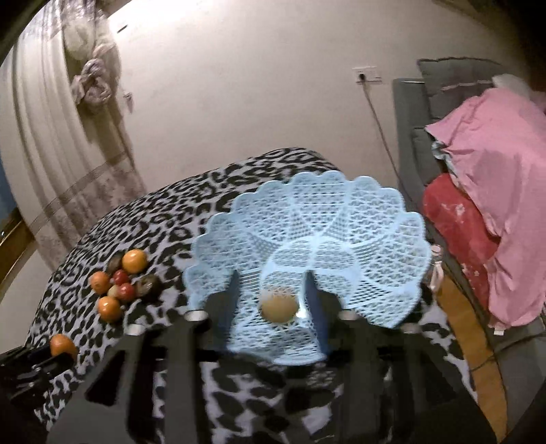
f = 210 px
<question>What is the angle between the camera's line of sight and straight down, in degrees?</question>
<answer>53</answer>
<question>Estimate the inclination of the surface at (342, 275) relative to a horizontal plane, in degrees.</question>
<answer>3</answer>
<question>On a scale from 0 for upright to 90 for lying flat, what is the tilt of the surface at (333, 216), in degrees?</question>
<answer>48</answer>
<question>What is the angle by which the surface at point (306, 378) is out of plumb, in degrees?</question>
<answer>90</answer>
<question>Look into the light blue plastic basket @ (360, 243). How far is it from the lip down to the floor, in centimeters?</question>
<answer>5</answer>
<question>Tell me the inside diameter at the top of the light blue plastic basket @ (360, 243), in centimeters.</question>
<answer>20</answer>
